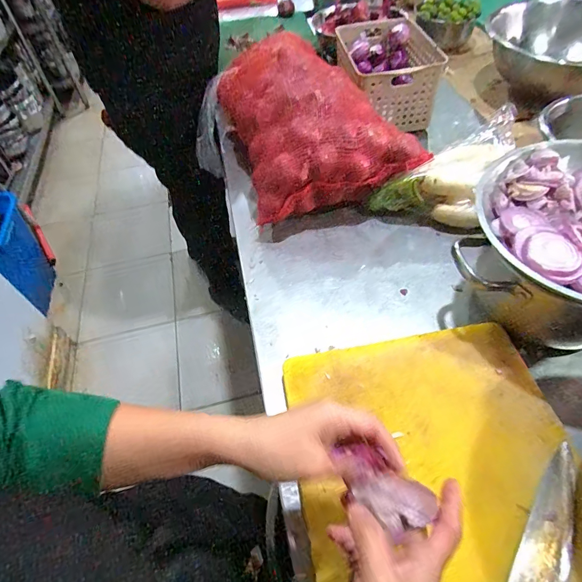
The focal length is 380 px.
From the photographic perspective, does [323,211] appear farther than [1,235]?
No

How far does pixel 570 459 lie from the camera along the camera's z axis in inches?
16.28

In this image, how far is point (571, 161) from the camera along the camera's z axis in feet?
1.671

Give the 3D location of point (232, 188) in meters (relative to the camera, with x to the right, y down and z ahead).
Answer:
(-0.121, -0.209, 0.788)

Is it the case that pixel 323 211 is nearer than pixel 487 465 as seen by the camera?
No

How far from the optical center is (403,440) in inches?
17.36

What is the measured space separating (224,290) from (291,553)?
4.423 ft

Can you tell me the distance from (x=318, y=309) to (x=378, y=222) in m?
0.228

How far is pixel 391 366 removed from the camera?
1.598 ft

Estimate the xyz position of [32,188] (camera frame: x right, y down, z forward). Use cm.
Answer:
(-145.0, -57.3, 215.7)

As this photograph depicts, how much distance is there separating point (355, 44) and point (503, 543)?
3.271ft

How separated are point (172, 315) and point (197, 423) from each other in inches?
56.84

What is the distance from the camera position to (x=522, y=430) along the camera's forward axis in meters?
0.432

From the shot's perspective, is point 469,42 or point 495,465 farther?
point 469,42

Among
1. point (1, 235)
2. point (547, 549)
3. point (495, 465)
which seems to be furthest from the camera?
point (1, 235)

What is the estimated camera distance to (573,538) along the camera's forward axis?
0.373m

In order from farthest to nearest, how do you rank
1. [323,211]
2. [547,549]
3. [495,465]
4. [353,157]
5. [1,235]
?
1. [1,235]
2. [323,211]
3. [353,157]
4. [495,465]
5. [547,549]

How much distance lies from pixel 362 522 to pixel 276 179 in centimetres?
50.1

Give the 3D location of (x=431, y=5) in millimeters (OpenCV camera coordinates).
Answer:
(424, -864, 1161)

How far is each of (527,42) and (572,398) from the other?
3.217ft

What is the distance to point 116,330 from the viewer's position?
67.37 inches

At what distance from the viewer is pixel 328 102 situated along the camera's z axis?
0.632m

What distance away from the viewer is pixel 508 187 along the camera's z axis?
51.9cm
